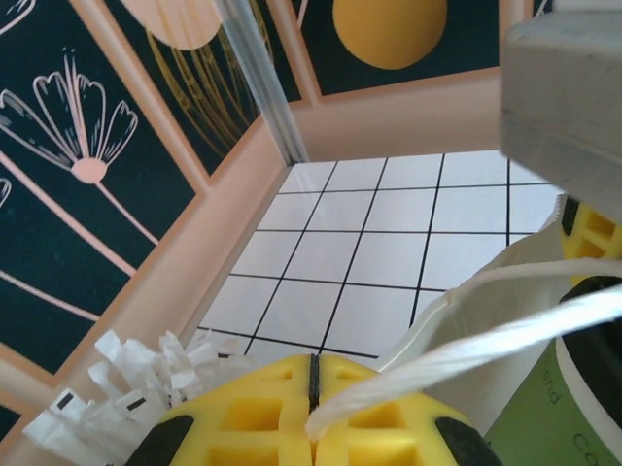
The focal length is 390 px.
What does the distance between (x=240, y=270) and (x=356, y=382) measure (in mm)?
552

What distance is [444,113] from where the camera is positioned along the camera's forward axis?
67.6 cm

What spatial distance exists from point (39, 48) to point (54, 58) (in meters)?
0.02

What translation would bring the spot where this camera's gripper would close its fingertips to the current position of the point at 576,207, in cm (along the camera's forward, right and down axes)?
(3.7, 9.1, -4.4)

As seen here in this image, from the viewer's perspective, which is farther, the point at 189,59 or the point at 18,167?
the point at 189,59

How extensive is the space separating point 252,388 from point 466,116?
699 millimetres

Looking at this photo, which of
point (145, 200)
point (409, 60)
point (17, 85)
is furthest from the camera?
point (409, 60)

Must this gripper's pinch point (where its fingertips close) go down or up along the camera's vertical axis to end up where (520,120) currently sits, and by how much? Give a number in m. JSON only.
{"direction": "up", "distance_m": 0.054}

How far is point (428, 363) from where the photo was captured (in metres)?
0.07

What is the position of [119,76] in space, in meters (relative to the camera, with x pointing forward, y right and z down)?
(0.484, -0.241, -0.202)

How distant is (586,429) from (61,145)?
0.50m

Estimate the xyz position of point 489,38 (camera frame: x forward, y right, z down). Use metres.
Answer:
(0.575, 0.272, -0.298)

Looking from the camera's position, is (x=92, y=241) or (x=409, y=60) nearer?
(x=92, y=241)

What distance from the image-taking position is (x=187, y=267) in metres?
0.59

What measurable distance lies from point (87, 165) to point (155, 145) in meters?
0.11

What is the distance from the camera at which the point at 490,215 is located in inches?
20.82

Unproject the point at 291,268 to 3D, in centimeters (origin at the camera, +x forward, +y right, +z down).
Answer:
(58.2, -2.7, 5.0)

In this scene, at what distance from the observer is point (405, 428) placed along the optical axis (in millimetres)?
62

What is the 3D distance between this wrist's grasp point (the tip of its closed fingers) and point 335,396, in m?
0.02

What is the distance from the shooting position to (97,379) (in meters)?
0.26

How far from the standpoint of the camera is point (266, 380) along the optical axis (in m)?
0.08

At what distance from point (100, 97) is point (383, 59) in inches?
17.49

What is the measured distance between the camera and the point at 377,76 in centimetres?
67.5

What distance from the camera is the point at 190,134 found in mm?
594

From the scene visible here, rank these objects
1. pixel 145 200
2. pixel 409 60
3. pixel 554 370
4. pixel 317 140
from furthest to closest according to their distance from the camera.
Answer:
pixel 317 140 → pixel 409 60 → pixel 145 200 → pixel 554 370

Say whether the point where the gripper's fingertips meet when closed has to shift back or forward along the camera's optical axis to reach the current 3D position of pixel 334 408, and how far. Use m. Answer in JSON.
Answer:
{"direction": "back", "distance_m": 0.027}
